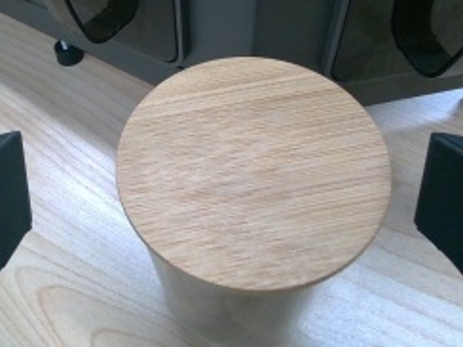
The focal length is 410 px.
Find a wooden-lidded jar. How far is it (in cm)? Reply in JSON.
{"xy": [253, 167], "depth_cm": 9.7}
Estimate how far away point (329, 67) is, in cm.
15.6
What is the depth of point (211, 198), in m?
0.093
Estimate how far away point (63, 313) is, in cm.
16.2
